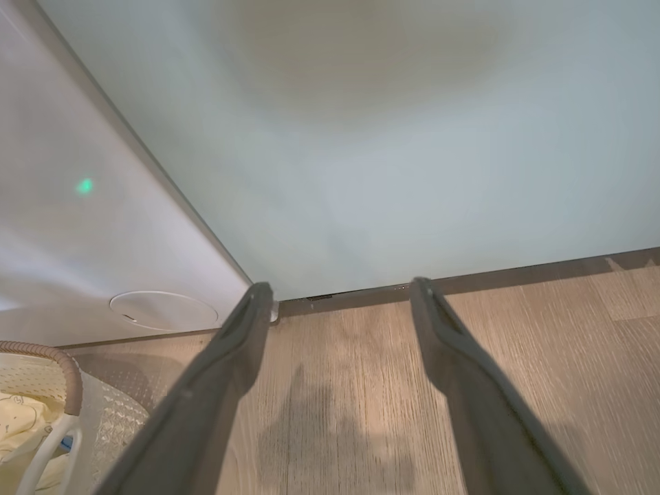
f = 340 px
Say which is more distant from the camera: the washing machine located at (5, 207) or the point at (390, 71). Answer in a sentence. Comparing how far the washing machine located at (5, 207) and the point at (390, 71) are from the camera, the farther is the washing machine located at (5, 207).
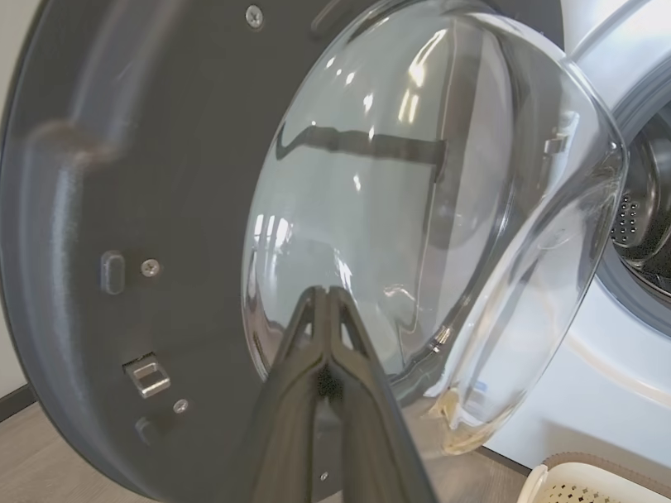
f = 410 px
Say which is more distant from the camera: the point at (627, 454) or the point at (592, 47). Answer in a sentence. Comparing how far the point at (627, 454) and the point at (592, 47) are from the camera, the farther is the point at (627, 454).
